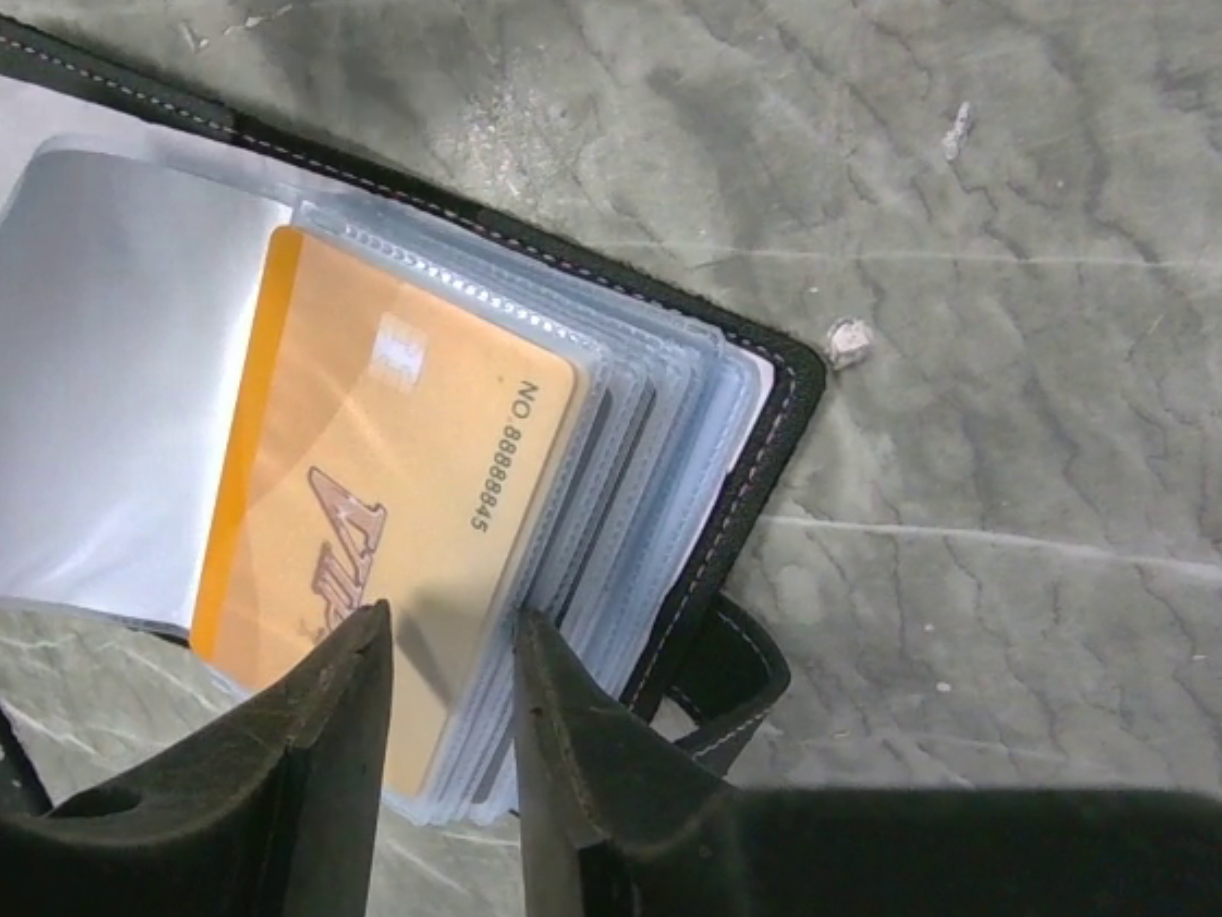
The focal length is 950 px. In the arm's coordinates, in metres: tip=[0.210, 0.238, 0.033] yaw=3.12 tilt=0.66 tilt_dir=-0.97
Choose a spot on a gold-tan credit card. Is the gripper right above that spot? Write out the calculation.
Gold-tan credit card: at (380, 515)
Where the gripper would land: (446, 628)
Gap right in the picture ≈ -0.011 m
Gap up in the picture ≈ 0.017 m
Picture right, in the arm's axes = (cos(yaw), sin(yaw)) = (cos(3.12), sin(3.12)) = (-1.000, 0.022)
Picture up, in the arm's axes = (-sin(yaw), cos(yaw)) = (-0.022, -1.000)
Move = gap right · picture right + gap up · picture up = -0.011 · (-1.000, 0.022) + 0.017 · (-0.022, -1.000) = (0.011, -0.017) m
Goal = tip + move = (0.210, 0.238) + (0.011, -0.017) = (0.221, 0.221) m
Length of the move = √(0.011² + (-0.017)²) = 0.02025 m
Lined up (within 0.02 m)? 0.02025 ≥ 0.02, so no
